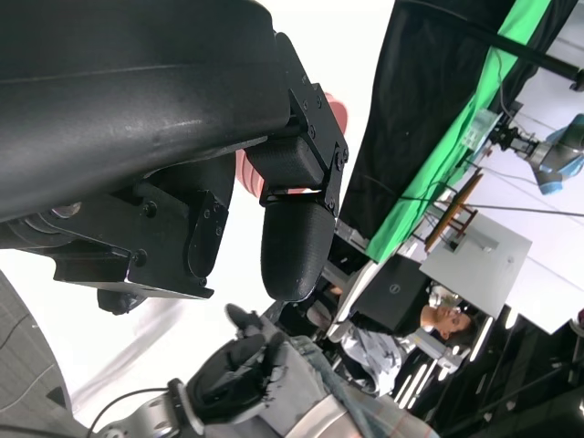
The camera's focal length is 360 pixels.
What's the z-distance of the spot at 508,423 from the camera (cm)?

approximately 312.4 cm

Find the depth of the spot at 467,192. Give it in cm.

approximately 121.4 cm

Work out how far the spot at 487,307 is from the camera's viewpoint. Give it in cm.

approximately 142.0 cm

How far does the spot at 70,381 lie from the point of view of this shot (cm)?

approximately 38.6 cm

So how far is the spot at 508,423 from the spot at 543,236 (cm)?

approximately 208.1 cm

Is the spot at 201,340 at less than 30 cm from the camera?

no

